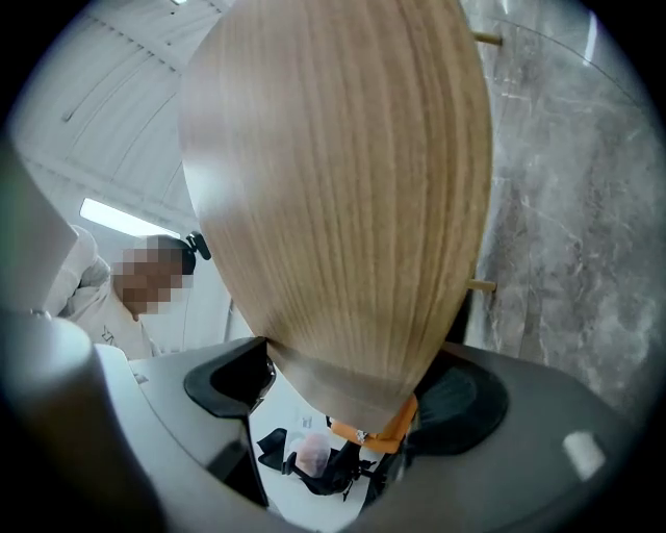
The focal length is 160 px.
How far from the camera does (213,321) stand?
2.129 meters

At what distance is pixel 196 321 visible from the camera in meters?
1.871

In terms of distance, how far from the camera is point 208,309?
205.7 centimetres

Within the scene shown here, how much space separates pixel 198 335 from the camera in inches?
74.24

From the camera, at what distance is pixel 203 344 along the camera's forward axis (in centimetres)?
194.9

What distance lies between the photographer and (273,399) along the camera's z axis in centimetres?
163.9

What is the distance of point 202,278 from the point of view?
1952 millimetres
